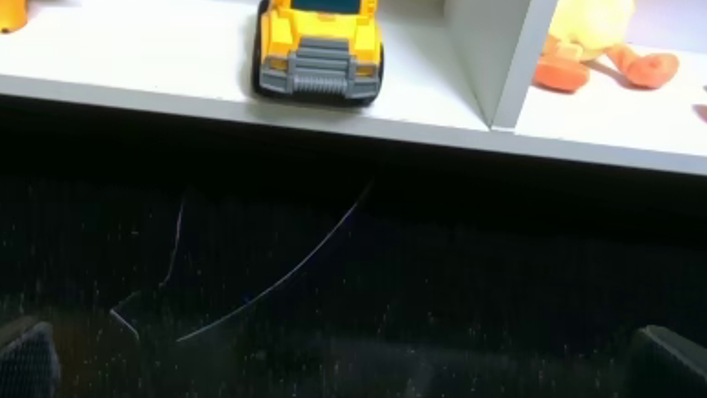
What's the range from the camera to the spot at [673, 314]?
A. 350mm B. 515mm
A.
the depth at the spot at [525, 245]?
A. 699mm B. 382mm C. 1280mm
B.
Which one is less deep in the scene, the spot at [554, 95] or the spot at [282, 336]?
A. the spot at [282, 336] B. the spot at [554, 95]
A.
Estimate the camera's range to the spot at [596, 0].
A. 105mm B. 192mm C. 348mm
C.
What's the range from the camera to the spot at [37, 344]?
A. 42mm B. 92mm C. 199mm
B.
